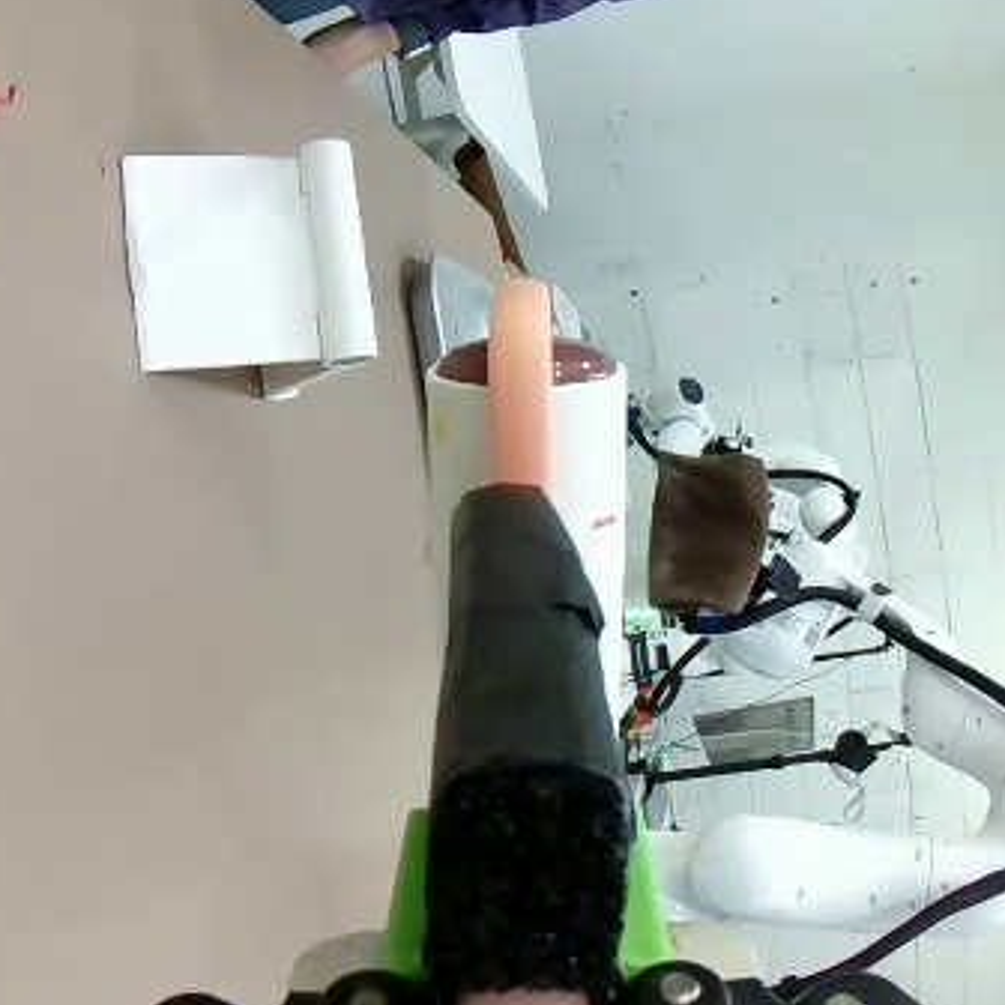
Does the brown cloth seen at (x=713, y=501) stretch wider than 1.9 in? yes
